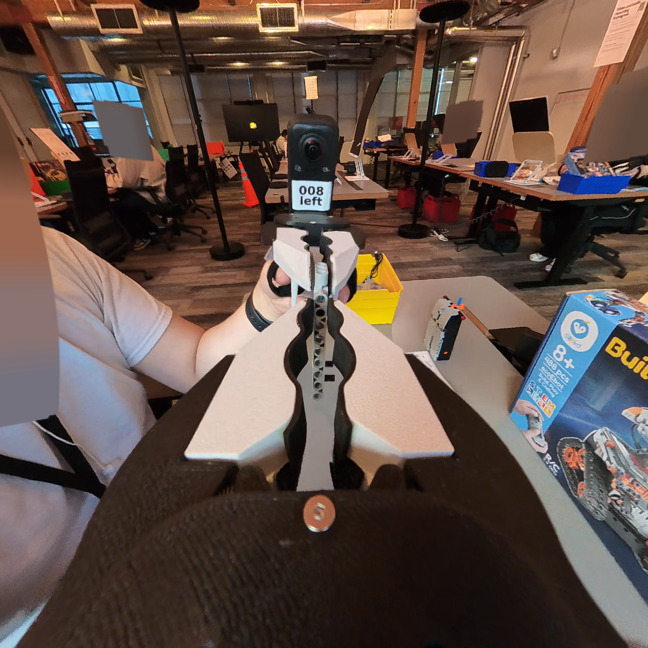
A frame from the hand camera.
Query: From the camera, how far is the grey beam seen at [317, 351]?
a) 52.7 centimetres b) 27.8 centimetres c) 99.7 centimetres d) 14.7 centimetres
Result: d
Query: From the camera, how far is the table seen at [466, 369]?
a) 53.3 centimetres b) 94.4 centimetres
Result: a
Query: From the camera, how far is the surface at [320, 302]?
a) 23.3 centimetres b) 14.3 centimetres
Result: b
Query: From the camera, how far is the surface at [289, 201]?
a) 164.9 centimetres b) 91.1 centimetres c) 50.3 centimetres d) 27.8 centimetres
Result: d
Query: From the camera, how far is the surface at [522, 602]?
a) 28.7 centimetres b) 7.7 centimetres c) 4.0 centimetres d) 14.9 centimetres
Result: c
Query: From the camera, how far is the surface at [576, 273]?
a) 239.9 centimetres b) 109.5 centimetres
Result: a
